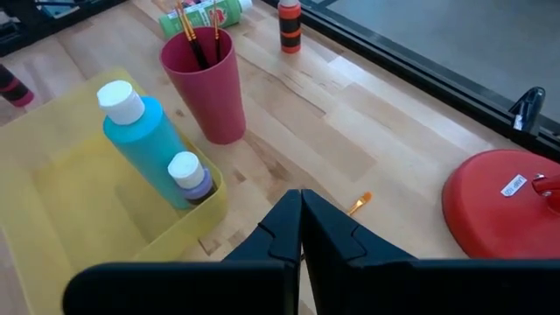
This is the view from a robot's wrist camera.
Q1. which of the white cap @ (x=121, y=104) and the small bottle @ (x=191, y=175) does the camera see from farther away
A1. the small bottle

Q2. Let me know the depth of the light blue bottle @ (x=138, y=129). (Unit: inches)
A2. Close to 8.6 in.

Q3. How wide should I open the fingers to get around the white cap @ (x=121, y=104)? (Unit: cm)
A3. I'd say 2.6 cm.

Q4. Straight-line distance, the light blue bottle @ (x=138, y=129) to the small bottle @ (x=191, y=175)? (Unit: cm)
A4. About 5.5 cm apart.

